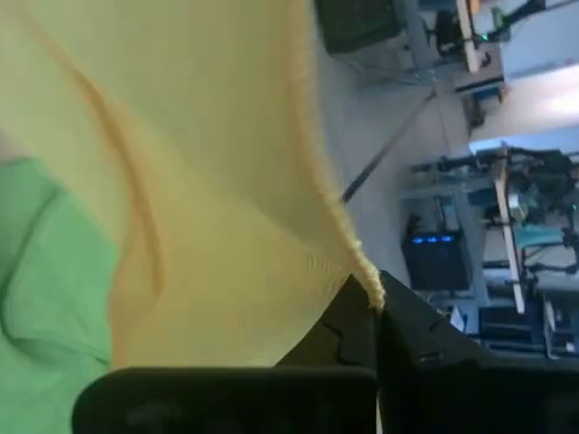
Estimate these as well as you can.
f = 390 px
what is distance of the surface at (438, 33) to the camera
2.8 m
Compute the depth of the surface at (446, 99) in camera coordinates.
4.8 m
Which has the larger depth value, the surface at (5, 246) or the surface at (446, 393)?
the surface at (5, 246)
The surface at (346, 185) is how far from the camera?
2.5 m
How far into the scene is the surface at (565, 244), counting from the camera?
3.2 m
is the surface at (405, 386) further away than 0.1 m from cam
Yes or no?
no
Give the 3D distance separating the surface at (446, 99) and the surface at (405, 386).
5.4 m
